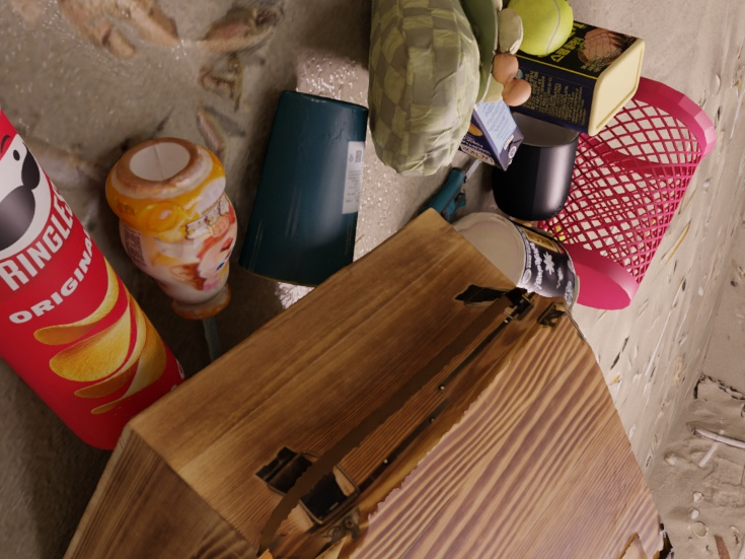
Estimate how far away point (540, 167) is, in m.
0.956
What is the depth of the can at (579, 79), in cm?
96.9
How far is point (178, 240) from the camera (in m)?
0.502
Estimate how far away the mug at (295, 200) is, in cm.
63.0
